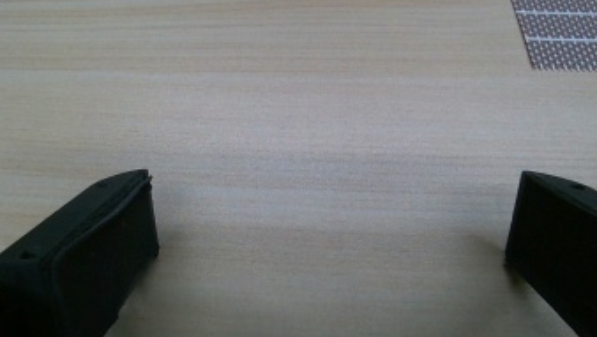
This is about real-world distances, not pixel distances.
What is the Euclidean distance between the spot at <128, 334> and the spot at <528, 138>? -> around 122 mm
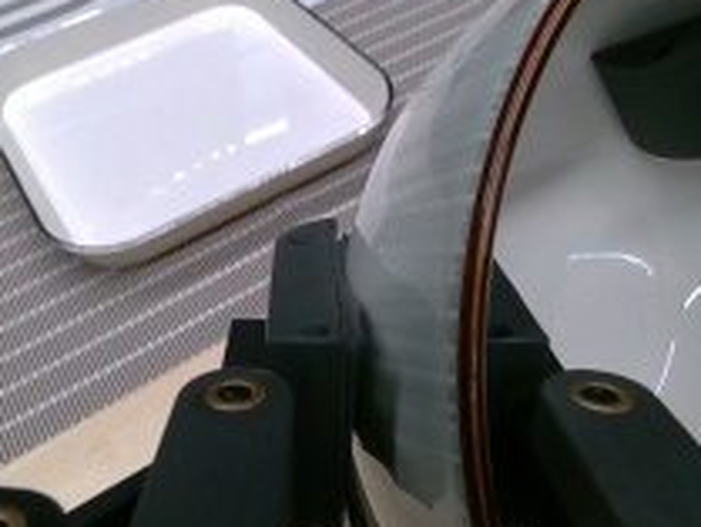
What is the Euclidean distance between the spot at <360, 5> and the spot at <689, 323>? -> around 273 mm
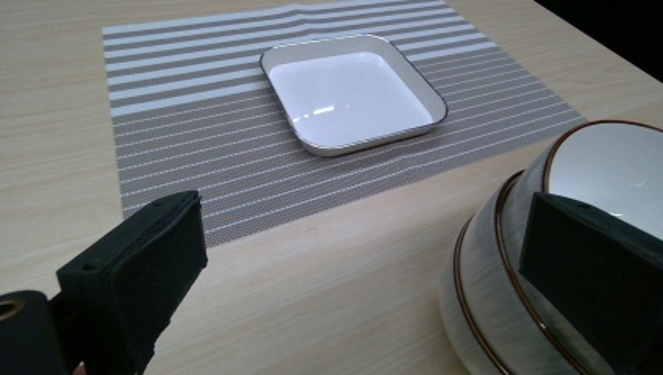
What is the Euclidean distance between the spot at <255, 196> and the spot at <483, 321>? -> around 176 mm
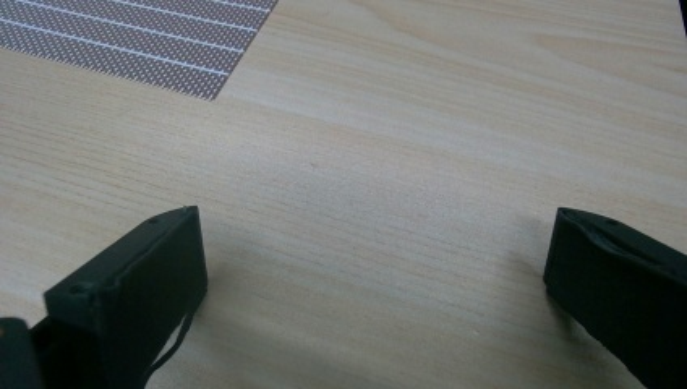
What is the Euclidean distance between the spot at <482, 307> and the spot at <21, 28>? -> around 201 mm
